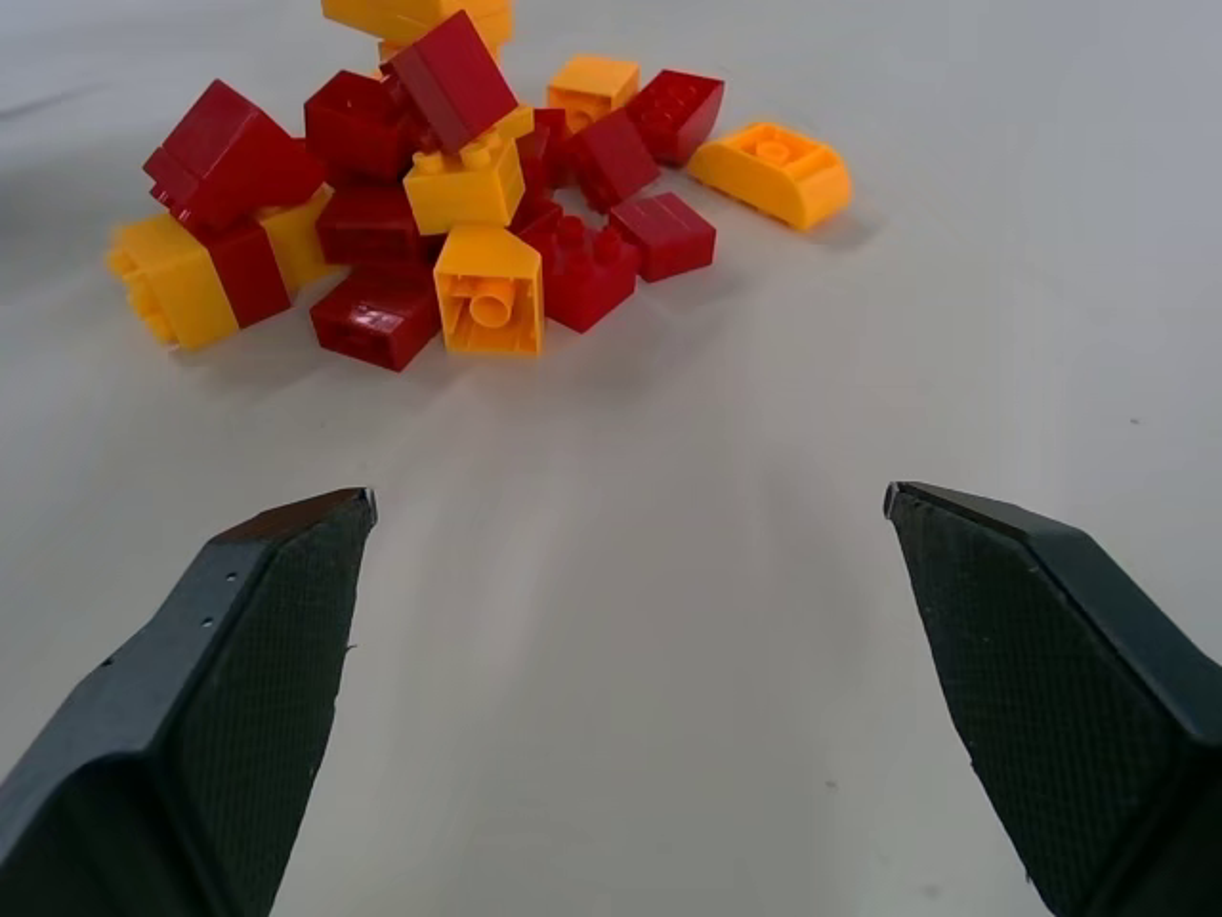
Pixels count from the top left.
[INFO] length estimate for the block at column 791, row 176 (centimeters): 5.5
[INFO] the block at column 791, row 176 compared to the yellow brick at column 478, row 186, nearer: yellow brick
